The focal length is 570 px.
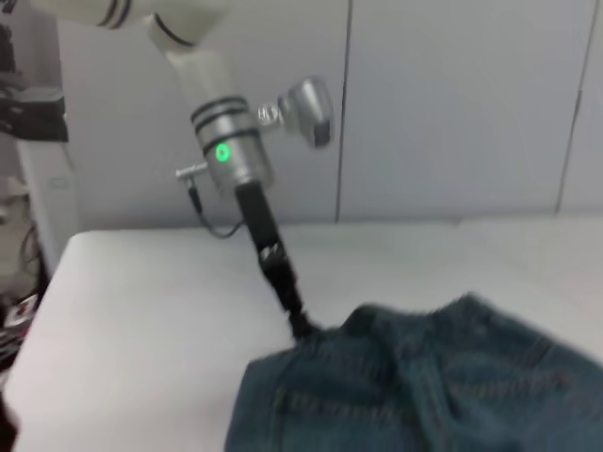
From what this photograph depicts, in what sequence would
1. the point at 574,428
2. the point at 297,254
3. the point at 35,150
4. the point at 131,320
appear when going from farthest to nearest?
the point at 35,150 > the point at 297,254 > the point at 131,320 > the point at 574,428

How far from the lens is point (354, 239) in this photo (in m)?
0.847

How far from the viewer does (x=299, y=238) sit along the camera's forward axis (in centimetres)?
84.4

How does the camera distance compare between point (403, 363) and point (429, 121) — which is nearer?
point (403, 363)

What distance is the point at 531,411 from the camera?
454 millimetres

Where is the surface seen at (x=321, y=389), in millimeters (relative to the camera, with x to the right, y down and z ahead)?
(11, 130, 460)

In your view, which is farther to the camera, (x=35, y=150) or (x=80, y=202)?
(x=35, y=150)

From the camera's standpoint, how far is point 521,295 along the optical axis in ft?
2.231

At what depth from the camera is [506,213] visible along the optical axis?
3.177 ft

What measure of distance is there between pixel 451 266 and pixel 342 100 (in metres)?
0.289

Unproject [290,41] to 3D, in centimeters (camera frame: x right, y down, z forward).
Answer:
(-2.3, -25.6, 78.9)

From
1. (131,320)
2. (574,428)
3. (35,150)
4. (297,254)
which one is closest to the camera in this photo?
(574,428)

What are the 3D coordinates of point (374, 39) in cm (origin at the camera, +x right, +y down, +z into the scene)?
(9.4, -26.7, 80.9)

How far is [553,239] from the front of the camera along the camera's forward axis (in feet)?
2.854

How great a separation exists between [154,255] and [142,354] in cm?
24.7

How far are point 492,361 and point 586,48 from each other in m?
0.593

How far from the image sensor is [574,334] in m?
0.590

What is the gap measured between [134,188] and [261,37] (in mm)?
285

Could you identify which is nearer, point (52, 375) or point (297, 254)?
point (52, 375)

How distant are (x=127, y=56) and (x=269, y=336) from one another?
43.8cm

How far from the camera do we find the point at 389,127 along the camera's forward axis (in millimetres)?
869

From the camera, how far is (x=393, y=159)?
89.2cm

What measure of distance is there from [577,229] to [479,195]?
0.158m
